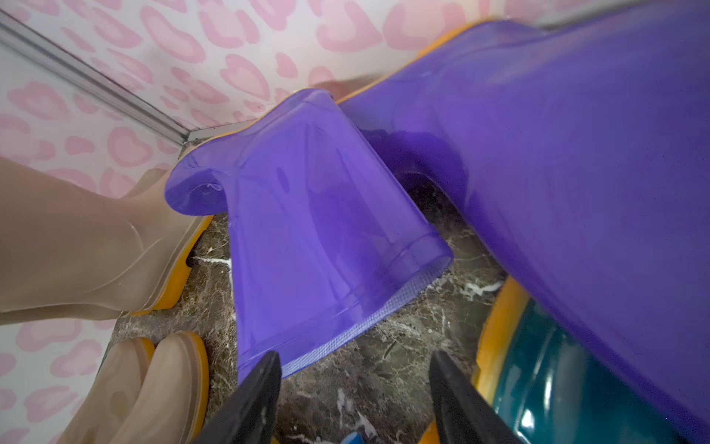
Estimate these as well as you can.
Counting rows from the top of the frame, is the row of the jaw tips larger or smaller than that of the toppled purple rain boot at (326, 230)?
larger
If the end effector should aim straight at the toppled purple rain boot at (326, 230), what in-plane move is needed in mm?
18 left; 9 up
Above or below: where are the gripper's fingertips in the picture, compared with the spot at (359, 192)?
below
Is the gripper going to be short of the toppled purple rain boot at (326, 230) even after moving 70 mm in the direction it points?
yep
